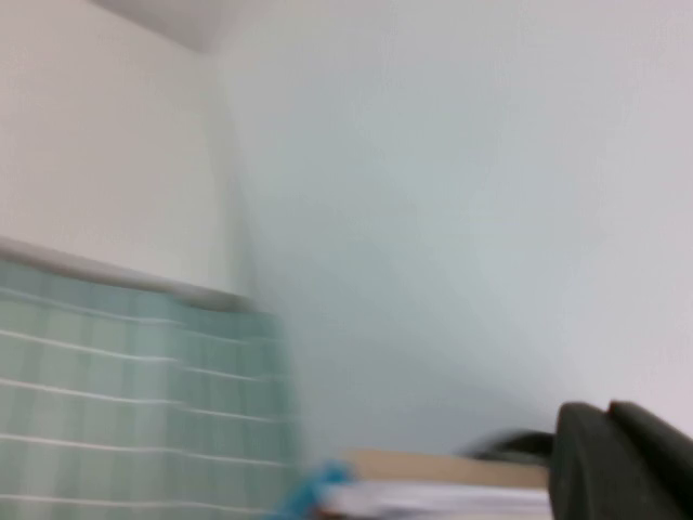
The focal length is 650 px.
real distance the spot at 235,111 to the spot at 59,456 (centimetres): 46.3
line length the spot at 116,321 to the spot at 256,330 (centimetres): 15.5
closer to viewer the spot at 256,330 vs the spot at 59,456: spot at 59,456
camera range to the spot at 116,321 (centimetres): 59.6
the spot at 610,55 distance from lens (centimetres): 43.2
which farther the spot at 578,67 or the spot at 235,111: spot at 235,111
